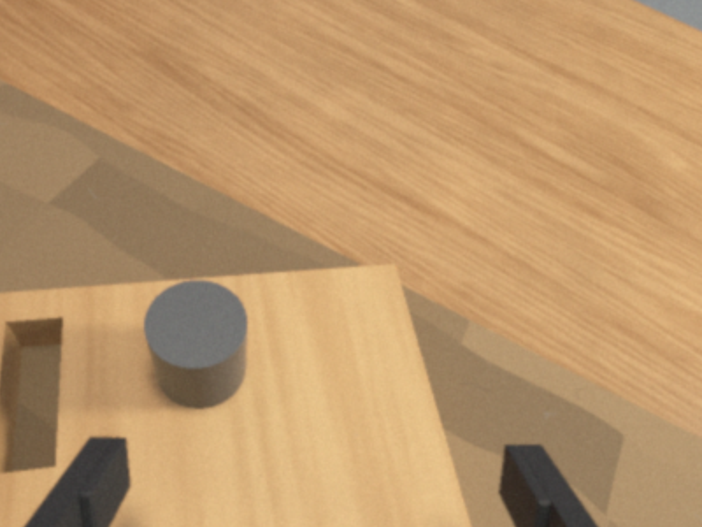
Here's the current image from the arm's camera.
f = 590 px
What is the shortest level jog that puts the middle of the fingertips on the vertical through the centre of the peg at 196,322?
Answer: 0.053m
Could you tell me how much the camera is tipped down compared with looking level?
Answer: 52°
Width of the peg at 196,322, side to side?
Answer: 0.028m
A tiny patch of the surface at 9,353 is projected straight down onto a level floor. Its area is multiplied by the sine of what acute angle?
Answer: 2°
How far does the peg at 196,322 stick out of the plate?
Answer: 0.027m
